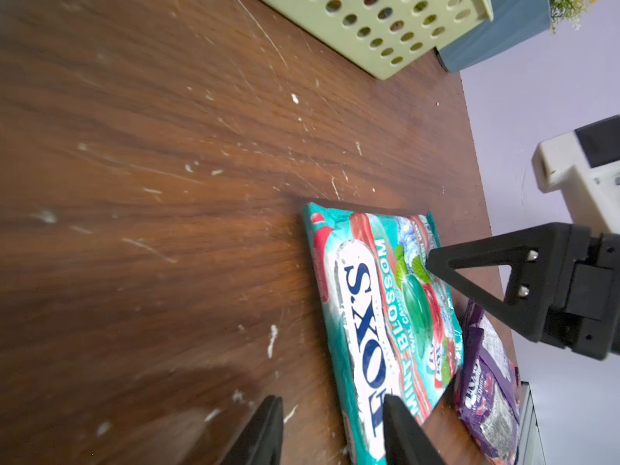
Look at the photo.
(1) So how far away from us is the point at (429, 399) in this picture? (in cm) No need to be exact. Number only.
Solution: 16
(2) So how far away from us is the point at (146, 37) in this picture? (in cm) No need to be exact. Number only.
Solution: 10
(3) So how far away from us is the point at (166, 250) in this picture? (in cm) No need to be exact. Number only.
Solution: 9
